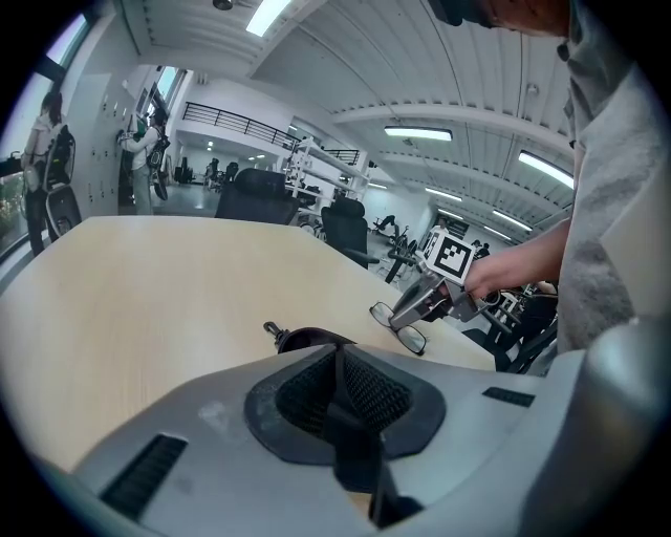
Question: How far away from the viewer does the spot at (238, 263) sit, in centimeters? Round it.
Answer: Approximately 34 cm

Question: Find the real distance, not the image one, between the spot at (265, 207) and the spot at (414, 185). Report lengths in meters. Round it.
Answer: Approximately 5.09 m

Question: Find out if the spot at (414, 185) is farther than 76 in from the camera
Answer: Yes

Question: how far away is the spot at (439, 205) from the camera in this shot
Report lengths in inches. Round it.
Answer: Approximately 184 in

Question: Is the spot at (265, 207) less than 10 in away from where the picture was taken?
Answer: No

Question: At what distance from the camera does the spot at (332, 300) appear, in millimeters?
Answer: Approximately 347 mm

